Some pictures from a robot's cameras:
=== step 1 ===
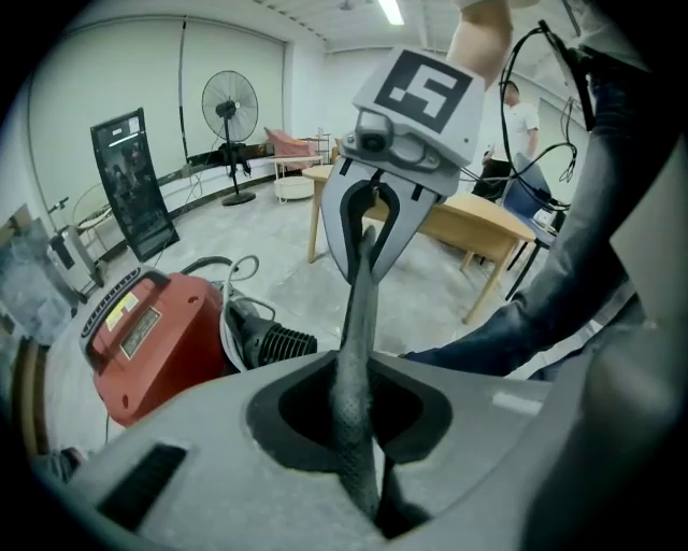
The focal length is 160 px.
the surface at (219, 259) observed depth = 81.6 centimeters
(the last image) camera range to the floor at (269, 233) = 112.1 centimeters
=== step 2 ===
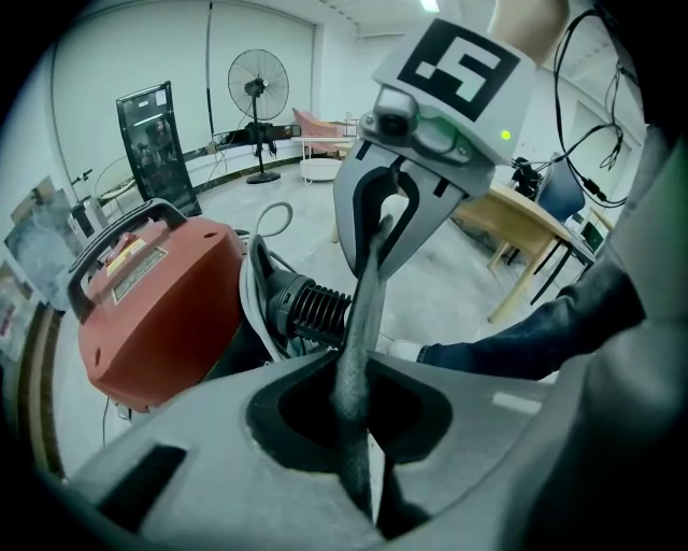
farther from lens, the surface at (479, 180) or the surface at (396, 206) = The surface at (396, 206)
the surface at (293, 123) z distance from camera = 214.9 centimeters
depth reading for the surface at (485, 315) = 58.7 centimeters
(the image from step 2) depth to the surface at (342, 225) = 13.6 centimeters
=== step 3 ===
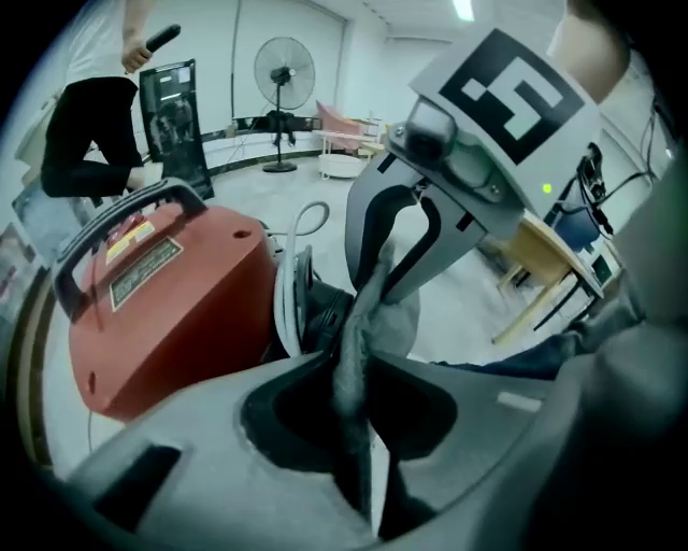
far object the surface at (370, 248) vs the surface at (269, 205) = The surface at (269, 205)
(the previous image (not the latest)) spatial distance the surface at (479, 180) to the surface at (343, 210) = 10.5 centimeters
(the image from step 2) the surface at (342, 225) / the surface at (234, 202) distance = 155.1 centimeters
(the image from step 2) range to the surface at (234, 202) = 121.5 centimeters
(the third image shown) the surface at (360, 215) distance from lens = 12.3 centimeters
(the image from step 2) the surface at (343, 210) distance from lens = 13.1 centimeters
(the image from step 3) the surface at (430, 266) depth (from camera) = 10.5 centimeters
